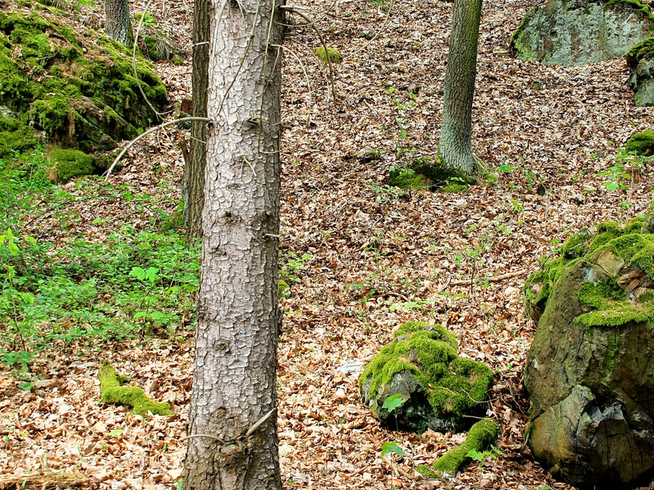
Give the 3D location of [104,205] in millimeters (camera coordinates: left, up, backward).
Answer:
(3033, 549, -9624)

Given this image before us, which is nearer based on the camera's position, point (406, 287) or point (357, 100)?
point (406, 287)

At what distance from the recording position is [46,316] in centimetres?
670

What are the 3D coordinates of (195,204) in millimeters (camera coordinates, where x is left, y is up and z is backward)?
(1571, 491, -8422)

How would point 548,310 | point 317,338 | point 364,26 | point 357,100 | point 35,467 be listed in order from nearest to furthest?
point 35,467 < point 548,310 < point 317,338 < point 357,100 < point 364,26

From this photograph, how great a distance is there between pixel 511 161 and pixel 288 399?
652 centimetres

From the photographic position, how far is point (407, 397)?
230 inches

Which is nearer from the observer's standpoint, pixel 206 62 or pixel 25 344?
pixel 25 344

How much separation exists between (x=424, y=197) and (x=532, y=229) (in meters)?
1.70

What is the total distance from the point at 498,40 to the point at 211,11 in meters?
12.5

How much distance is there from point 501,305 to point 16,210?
5845 mm

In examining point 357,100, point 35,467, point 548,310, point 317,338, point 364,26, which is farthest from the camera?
point 364,26

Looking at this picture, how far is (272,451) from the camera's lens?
375 cm

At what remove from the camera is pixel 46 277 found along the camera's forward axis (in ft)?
24.9

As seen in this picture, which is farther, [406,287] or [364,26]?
[364,26]

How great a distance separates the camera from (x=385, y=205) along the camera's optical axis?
32.9 ft

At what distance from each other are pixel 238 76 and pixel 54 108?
802cm

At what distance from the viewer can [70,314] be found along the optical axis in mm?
6807

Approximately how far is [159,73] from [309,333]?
7896mm

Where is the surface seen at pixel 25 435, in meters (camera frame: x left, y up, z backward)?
(2.18, -1.38, -5.16)

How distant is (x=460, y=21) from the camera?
34.1ft

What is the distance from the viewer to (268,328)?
3.66m

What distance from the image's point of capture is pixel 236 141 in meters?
3.48
